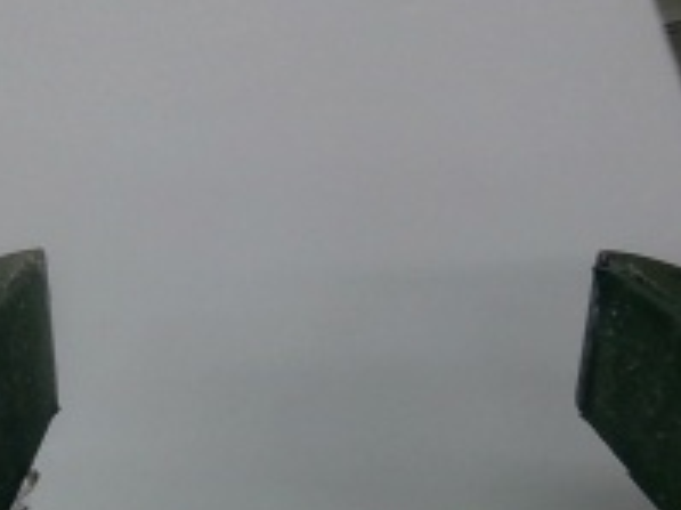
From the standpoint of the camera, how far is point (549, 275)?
145 millimetres

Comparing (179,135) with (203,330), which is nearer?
(203,330)

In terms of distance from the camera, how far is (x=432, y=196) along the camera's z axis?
166 millimetres

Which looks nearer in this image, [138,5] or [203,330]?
[203,330]

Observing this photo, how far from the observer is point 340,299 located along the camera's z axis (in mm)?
153

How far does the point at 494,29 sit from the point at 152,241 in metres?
0.11

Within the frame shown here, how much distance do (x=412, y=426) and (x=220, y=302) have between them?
5.2 cm

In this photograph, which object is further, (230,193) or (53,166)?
(53,166)

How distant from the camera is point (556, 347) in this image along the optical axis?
0.13 metres

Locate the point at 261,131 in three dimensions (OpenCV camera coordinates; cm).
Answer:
(-2.1, -3.3, 19.7)

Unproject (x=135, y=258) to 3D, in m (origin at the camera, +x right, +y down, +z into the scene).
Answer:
(-0.050, 0.001, 0.176)

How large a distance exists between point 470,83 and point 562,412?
9.3cm

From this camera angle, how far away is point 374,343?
0.14m

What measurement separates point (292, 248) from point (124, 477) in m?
0.06

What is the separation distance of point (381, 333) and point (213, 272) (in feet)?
0.14

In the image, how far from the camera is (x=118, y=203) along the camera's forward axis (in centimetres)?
19.2

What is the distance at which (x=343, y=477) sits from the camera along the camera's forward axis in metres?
0.13

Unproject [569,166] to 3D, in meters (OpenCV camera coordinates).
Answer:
(0.048, -0.019, 0.162)

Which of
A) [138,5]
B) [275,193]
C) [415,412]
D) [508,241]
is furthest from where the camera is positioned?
[138,5]

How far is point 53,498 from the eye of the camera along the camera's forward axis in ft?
0.45

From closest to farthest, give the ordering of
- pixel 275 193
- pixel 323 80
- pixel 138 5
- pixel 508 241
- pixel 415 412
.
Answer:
1. pixel 415 412
2. pixel 508 241
3. pixel 275 193
4. pixel 323 80
5. pixel 138 5

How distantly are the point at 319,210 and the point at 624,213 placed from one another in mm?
63

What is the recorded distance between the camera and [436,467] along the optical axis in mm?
125
